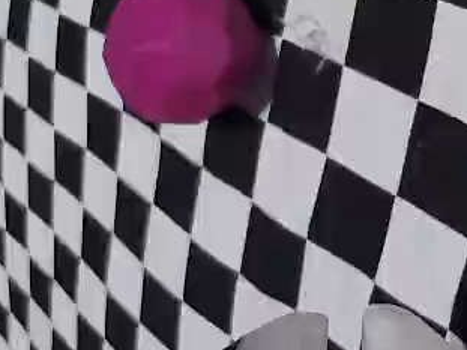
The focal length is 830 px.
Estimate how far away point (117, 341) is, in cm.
26.3
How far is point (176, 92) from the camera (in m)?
0.169
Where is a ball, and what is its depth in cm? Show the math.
Position in the image: (186, 45)
Edges: (114, 84), (248, 10)
Size in pixels = √((248 − 114)² + (84 − 10)²) = 153 px
Real size ≈ 3.3 cm
Distance = focal length × real size / size in pixels = 830 × 3.3 / 153 = 17.9 cm
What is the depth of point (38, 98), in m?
0.274
